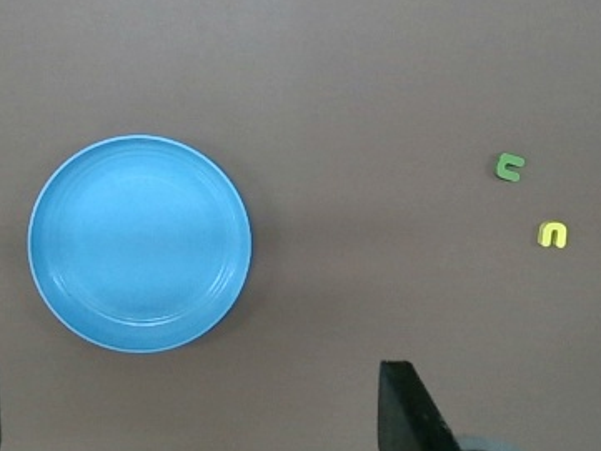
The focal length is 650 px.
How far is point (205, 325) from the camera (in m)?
0.579
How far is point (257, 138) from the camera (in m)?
0.593
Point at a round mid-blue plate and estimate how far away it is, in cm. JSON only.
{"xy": [139, 238], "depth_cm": 59.0}
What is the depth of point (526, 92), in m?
0.598
